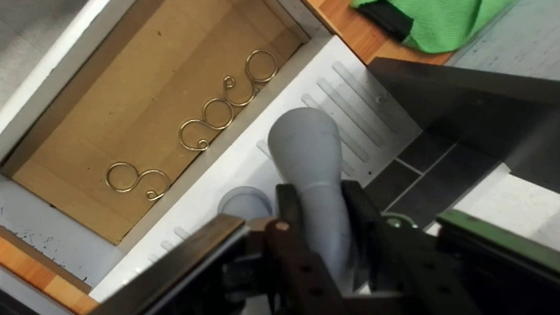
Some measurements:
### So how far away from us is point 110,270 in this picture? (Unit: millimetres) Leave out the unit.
355

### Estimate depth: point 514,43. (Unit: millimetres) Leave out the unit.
281

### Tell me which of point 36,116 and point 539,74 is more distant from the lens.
point 36,116

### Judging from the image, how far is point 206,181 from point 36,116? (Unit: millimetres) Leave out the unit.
191

